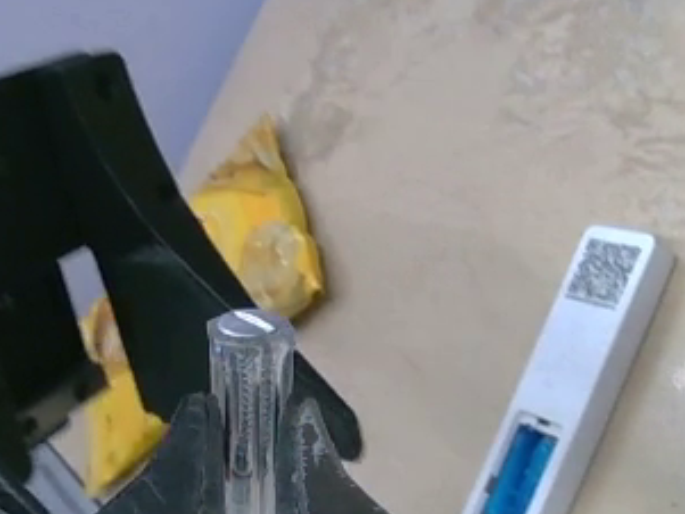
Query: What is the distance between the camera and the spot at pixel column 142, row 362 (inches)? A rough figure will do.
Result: Close to 9 inches.
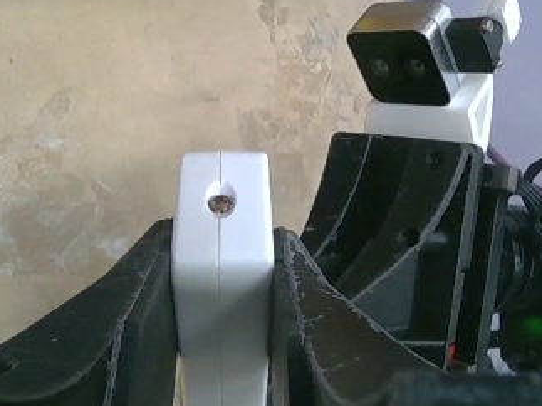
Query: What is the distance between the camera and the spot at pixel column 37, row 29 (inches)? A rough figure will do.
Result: Close to 15 inches.
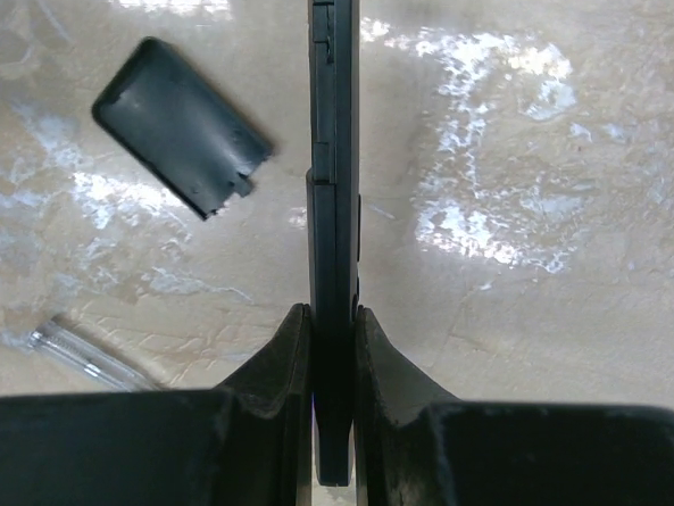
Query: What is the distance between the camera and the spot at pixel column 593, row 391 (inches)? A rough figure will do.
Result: Close to 8 inches.
